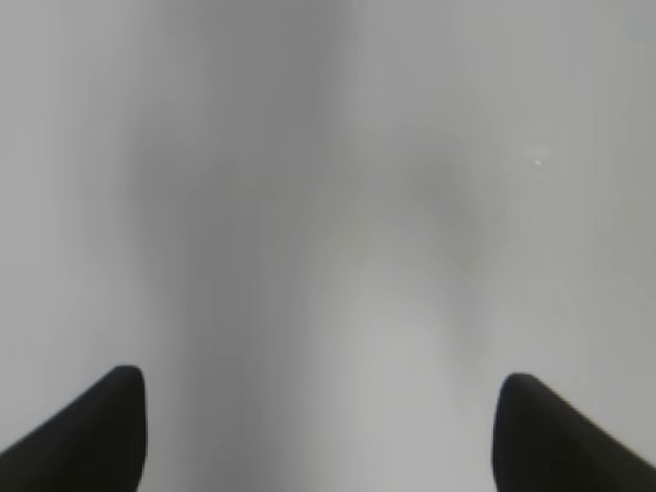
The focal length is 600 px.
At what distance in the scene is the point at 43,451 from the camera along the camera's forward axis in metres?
0.085

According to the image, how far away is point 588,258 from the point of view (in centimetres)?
22.8

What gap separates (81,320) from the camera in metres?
0.243

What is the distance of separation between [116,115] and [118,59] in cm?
2.3

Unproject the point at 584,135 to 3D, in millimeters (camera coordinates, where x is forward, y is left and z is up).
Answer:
(228, -96, 41)

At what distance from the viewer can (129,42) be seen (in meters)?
0.243

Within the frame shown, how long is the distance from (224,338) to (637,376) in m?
0.155

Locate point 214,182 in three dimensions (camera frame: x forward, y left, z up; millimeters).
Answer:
(239, 45, 25)

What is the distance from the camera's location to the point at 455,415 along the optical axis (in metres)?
0.231

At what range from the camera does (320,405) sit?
0.770 ft

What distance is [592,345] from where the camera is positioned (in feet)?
0.745

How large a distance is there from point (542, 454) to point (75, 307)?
7.81 inches

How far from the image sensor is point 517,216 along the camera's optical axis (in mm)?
230

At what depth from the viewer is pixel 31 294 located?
244 mm

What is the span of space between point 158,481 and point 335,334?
0.092m

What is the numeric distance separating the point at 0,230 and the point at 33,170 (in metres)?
0.028

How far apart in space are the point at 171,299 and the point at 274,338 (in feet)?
0.145

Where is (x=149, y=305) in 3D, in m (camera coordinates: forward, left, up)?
(0.240, 0.071, -0.024)
